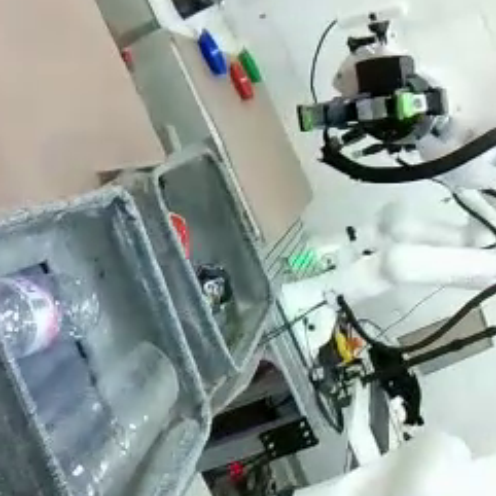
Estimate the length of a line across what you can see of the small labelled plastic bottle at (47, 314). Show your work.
Real size ≈ 5.8 cm
Edge pixels: (34, 274), (56, 341)
Size in pixels = √((56 − 34)² + (341 − 274)²) = 71 px
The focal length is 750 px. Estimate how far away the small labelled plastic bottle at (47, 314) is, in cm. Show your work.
Depth = focal length × real size ÷ size in pixels = 750 × 5.8 ÷ 71 = 61.3 cm
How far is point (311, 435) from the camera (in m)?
2.092
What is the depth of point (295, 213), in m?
2.249
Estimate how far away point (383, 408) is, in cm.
237.1
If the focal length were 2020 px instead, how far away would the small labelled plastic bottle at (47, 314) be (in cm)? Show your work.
Depth = focal length × real size ÷ size in pixels = 2020 × 5.8 ÷ 71 = 165.0 cm
